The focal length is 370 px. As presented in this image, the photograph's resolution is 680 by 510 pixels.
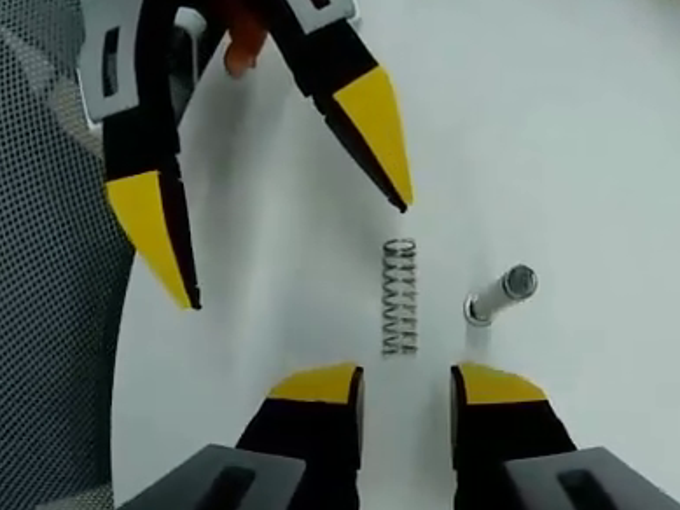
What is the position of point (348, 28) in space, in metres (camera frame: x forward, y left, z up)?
(0.108, -0.001, 0.075)

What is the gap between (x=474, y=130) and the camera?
0.625ft

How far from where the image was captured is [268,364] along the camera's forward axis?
0.166m

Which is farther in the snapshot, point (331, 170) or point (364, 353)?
point (331, 170)

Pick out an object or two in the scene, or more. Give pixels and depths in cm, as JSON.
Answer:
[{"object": "loose spring", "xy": [399, 294], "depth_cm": 16.8}, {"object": "bare metal pin", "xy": [499, 292], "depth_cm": 11.6}]

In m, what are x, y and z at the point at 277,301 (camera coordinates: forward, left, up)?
(0.174, 0.030, -0.022)

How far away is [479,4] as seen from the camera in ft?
0.740

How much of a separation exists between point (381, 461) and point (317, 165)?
0.497 feet

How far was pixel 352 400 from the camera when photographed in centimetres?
9.3

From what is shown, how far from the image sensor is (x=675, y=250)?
152 mm

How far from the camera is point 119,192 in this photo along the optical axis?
10.4 cm

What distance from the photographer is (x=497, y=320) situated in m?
0.159

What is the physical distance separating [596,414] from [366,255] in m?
0.141

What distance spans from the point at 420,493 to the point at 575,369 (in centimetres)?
9.3

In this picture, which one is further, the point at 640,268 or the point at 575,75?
the point at 575,75

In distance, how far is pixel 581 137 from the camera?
181 mm

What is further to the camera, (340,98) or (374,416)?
(374,416)

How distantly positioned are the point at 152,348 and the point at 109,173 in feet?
0.345
